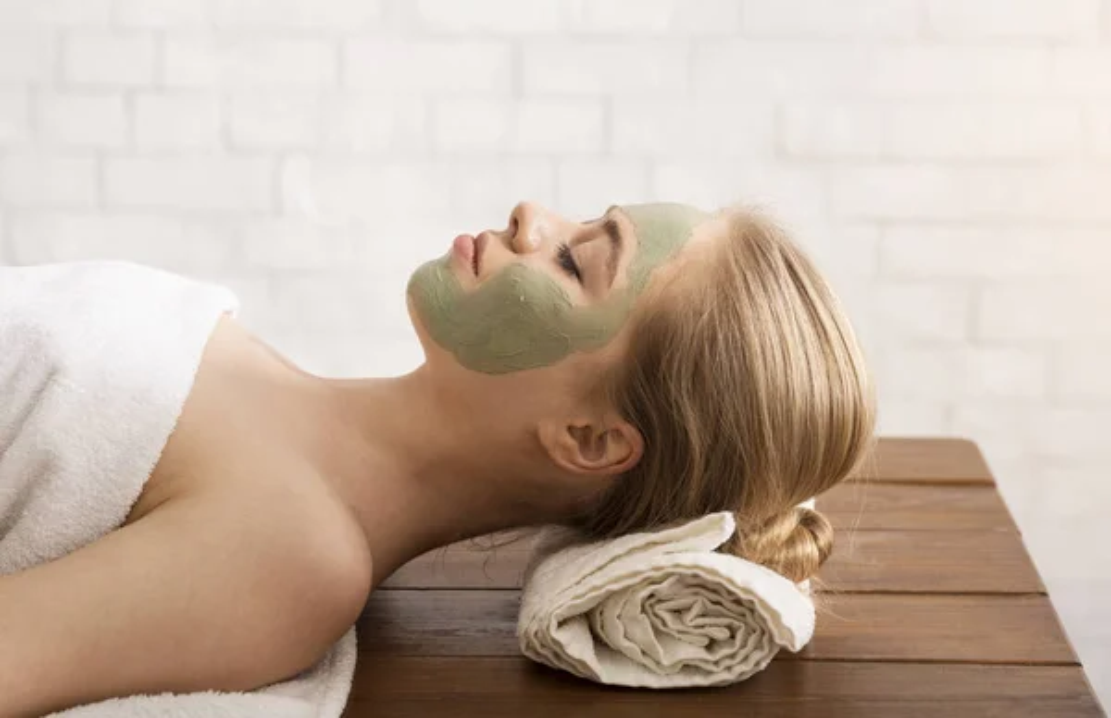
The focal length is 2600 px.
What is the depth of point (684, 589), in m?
1.44
